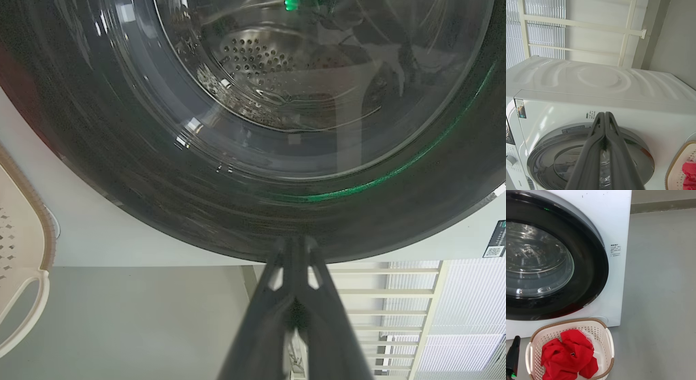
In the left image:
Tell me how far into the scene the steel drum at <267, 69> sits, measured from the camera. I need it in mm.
310 millimetres.
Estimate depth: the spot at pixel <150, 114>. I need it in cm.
31.8 centimetres.
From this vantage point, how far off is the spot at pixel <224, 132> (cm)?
34.2 centimetres.
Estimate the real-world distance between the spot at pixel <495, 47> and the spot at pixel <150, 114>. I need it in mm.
296 millimetres.
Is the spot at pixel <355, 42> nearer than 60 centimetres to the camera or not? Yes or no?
Yes.
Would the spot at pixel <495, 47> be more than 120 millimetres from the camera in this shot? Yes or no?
Yes.
